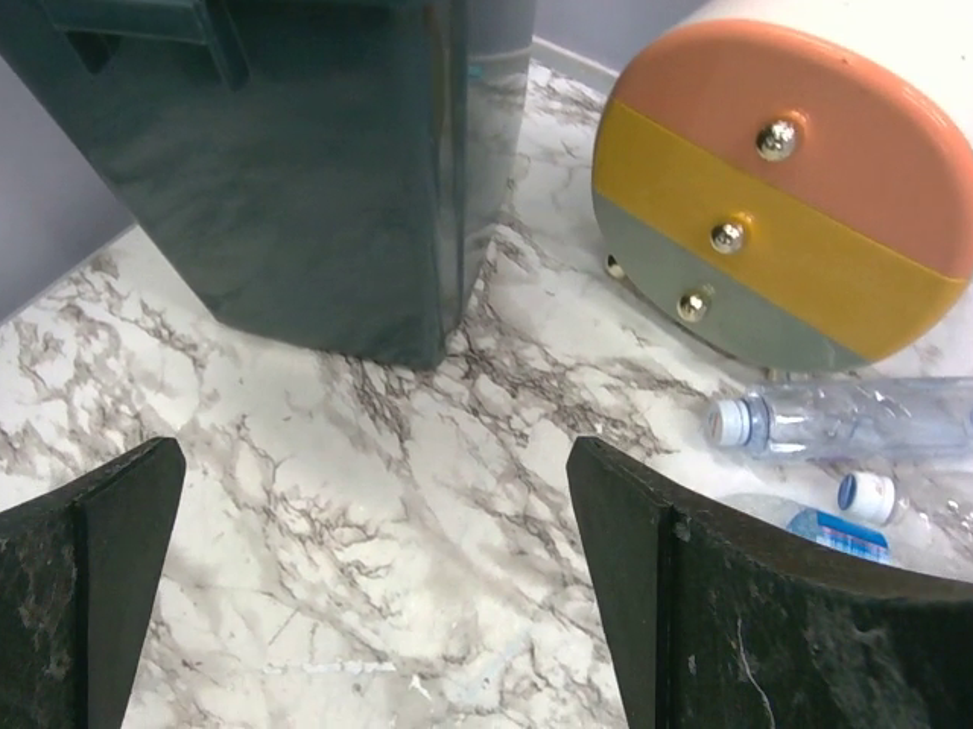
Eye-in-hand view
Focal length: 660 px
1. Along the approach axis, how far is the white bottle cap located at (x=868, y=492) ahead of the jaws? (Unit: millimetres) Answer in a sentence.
Moving straight along its axis, the tool tip reaches the level of the white bottle cap located at (x=868, y=492) after 118 mm.
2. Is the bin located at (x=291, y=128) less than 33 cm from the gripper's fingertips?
Yes
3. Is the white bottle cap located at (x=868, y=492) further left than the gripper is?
No
